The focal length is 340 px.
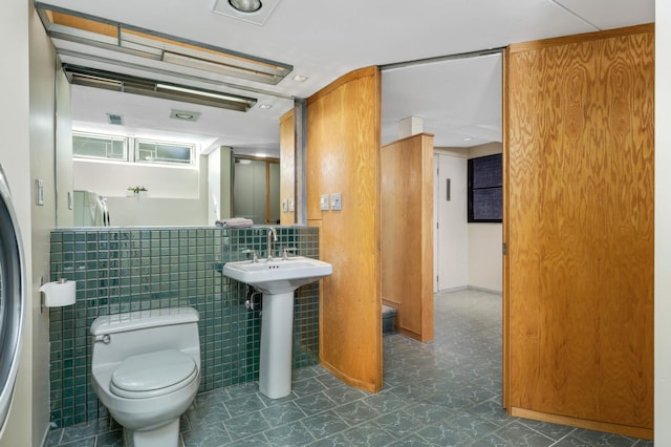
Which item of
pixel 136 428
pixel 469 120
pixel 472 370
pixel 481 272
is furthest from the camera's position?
pixel 481 272

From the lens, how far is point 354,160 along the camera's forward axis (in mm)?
2467

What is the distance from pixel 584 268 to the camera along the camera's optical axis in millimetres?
1948

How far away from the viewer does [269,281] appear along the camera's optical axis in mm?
2107

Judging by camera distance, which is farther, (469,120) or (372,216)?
(469,120)

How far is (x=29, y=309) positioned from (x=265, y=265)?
4.03 feet

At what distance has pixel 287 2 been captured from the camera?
167cm

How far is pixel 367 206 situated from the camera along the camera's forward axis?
239 cm

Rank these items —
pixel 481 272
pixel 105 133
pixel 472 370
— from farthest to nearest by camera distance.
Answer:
1. pixel 481 272
2. pixel 472 370
3. pixel 105 133

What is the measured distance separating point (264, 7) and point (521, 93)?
1.54 meters

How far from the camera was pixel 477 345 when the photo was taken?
3230 mm

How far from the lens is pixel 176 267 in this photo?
2283 mm

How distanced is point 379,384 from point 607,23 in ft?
8.28

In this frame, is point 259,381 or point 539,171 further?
point 259,381

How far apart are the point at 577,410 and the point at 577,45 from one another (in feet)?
6.84

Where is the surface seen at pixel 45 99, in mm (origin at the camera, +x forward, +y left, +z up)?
(1815, 1538, 659)

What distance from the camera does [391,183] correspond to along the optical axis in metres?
3.73

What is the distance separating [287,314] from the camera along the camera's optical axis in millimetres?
2318

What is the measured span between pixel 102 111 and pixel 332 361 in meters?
2.44

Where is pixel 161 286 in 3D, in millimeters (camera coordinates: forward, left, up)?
(2236, 1134, -415)

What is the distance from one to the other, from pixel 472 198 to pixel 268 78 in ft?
13.4

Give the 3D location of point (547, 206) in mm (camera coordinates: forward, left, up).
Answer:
(2016, -1251, 102)

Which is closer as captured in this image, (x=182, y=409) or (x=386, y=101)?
(x=182, y=409)
